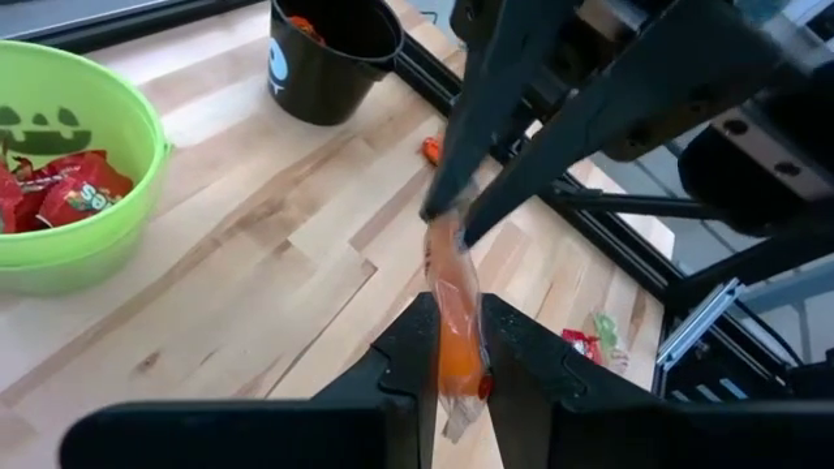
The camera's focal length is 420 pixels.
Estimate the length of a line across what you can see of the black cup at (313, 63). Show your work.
Real size ~ 13.2 cm
Opposite edges: (269, 63), (392, 63)
Size in the image = 392 - 269 = 123 px
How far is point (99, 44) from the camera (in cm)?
42.0
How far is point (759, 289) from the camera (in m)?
2.097
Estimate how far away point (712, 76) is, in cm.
9.7
